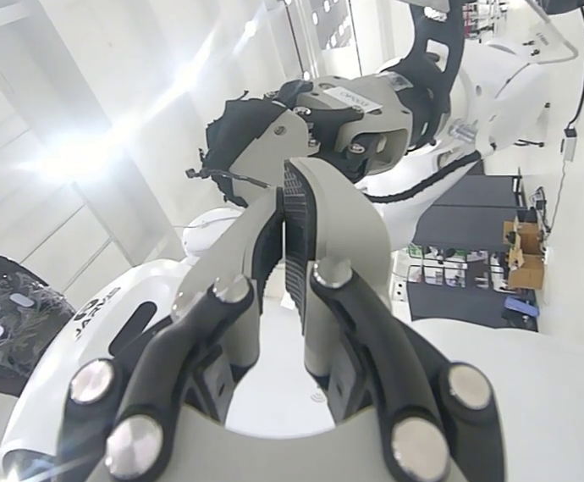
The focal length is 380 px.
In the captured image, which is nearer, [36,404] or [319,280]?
[319,280]

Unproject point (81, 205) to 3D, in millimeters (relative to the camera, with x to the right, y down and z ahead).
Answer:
(-2779, -504, 4871)

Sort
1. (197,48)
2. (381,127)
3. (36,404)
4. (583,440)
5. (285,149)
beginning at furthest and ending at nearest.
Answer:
1. (197,48)
2. (36,404)
3. (583,440)
4. (381,127)
5. (285,149)

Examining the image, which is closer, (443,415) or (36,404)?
(443,415)

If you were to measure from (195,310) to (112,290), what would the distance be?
0.460 meters

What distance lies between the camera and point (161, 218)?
5.610m

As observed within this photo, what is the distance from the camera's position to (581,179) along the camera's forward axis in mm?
2900

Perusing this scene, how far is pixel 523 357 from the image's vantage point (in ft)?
1.163

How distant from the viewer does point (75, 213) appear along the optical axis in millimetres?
4878

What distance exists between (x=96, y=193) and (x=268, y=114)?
561.6cm

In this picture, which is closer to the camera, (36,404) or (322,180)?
(322,180)

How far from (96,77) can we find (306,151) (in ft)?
17.567

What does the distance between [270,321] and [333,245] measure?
36.8 centimetres

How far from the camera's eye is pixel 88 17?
166.28 inches

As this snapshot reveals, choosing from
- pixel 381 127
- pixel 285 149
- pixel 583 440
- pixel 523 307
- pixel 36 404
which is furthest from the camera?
pixel 523 307

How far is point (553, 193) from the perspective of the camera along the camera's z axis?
3603 mm

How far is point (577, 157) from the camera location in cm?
293.3

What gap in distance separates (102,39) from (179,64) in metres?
1.159

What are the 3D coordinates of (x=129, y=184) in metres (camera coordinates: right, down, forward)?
(-2.347, -0.857, 5.314)

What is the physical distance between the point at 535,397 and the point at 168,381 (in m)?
0.344

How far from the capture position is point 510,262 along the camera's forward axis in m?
4.499

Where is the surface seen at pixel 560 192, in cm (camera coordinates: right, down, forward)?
(240.3, -46.5, 340.4)

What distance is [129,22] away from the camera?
4639 millimetres
